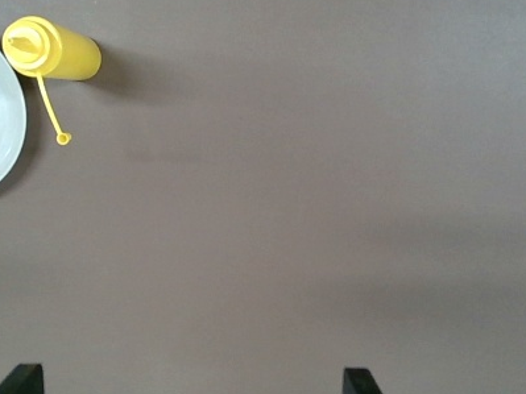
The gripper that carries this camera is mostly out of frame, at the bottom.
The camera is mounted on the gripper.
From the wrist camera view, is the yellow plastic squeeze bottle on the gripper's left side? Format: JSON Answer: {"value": true}
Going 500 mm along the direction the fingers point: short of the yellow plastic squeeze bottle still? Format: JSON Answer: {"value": false}
